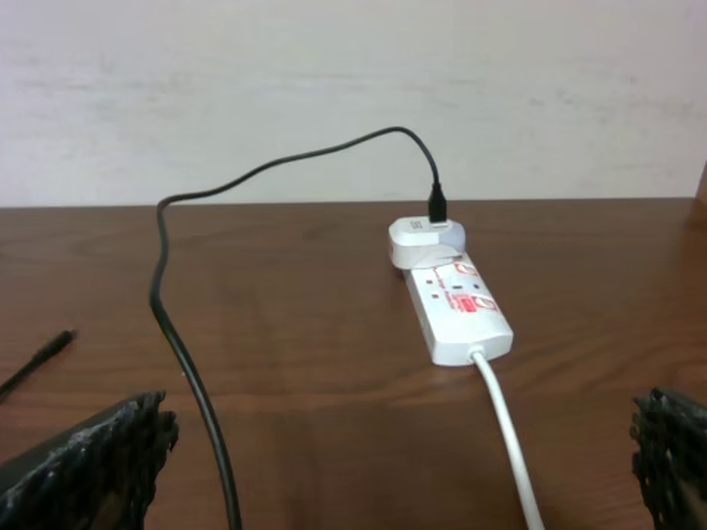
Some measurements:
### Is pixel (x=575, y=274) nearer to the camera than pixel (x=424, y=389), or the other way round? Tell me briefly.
Measured from the camera, the closer of pixel (x=424, y=389) and pixel (x=575, y=274) is pixel (x=424, y=389).

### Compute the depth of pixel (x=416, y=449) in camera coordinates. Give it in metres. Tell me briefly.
From where the picture was taken, pixel (x=416, y=449) is about 0.287 m away.

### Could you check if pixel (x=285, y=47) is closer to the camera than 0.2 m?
no

